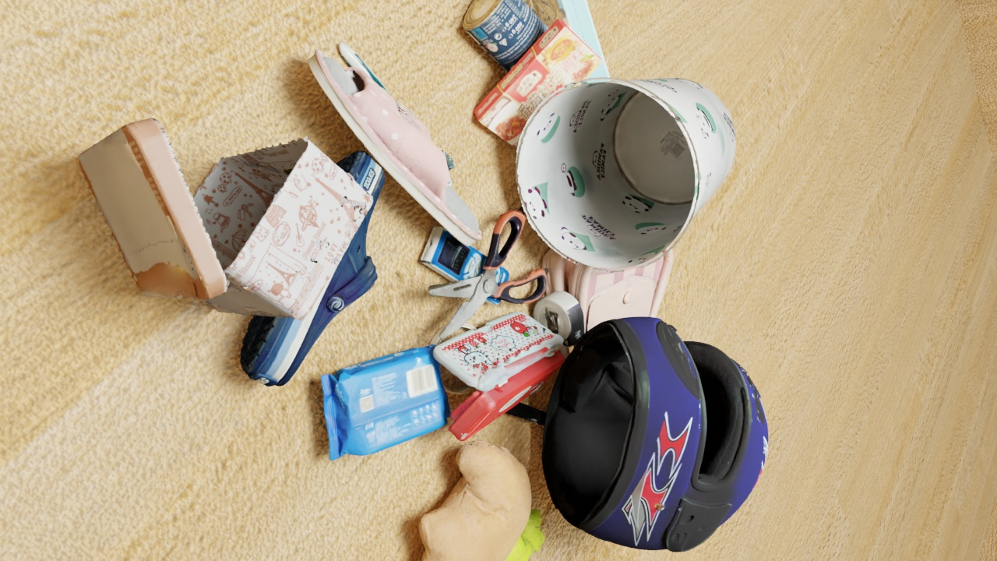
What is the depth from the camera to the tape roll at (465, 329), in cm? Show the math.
Opposite edges: (464, 324), (459, 395)
Physical size across the line of sight ~ 8.7 cm
Apparent size = sqrt((464 - 459)**2 + (395 - 324)**2) = 71 px
Focal length ~ 710 px
Depth = focal length * physical size / apparent size = 710 * 8.7 / 71 = 87.0 cm
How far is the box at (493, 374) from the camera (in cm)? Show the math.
Opposite edges: (448, 428), (565, 348)
Physical size across the line of sight ~ 17.0 cm
Apparent size = sqrt((565 - 448)**2 + (428 - 348)**2) = 142 px
Depth = focal length * physical size / apparent size = 710 * 17.0 / 142 = 85.0 cm
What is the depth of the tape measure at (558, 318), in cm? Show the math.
Opposite edges: (541, 298), (583, 334)
Physical size across the line of sight ~ 7.3 cm
Apparent size = sqrt((583 - 541)**2 + (334 - 298)**2) = 55 px
Depth = focal length * physical size / apparent size = 710 * 7.3 / 55 = 94.2 cm
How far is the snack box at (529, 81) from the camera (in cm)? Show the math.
Opposite edges: (581, 39), (489, 131)
Physical size across the line of sight ~ 16.0 cm
Apparent size = sqrt((581 - 489)**2 + (131 - 39)**2) = 130 px
Depth = focal length * physical size / apparent size = 710 * 16.0 / 130 = 87.4 cm
